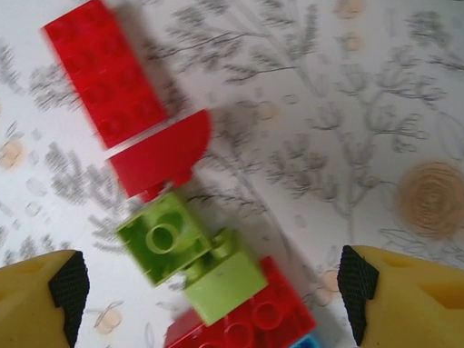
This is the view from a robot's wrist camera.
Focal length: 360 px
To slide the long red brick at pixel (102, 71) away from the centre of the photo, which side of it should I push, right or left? Right.
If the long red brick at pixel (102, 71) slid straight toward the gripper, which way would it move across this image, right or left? Right.
